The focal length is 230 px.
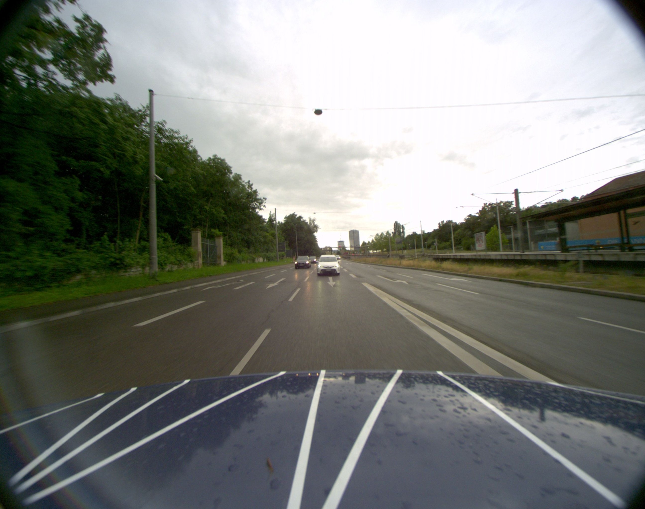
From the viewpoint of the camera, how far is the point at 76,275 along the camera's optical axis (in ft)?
35.7

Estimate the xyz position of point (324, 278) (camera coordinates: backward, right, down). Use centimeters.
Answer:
(-1614, 9, 152)

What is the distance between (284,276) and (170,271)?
8.69m

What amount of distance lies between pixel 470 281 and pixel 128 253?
20.6 metres

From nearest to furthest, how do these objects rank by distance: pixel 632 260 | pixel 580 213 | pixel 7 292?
pixel 7 292 < pixel 632 260 < pixel 580 213

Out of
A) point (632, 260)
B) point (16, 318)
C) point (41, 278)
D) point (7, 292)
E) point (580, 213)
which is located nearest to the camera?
point (16, 318)

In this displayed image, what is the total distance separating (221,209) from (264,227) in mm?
16944

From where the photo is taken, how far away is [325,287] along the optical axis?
11636 millimetres

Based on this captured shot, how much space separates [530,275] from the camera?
1078cm

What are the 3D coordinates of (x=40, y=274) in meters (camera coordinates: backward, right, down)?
(-9.08, -11.36, 0.68)

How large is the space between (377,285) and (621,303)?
7862 millimetres

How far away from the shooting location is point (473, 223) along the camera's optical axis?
236 ft

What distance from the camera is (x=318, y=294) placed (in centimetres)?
953

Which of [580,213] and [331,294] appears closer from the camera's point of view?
[331,294]

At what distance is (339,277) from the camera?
53.5ft

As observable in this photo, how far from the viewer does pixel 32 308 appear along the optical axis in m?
7.67

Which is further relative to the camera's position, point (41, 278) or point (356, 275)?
point (356, 275)

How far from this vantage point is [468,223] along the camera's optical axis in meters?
72.4

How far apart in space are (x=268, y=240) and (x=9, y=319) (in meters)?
44.6

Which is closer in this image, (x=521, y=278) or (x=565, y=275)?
(x=565, y=275)

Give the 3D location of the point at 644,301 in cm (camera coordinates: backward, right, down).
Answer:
(-627, 887, 122)

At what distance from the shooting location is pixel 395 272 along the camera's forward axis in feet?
61.5

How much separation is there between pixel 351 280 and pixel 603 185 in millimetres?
52130
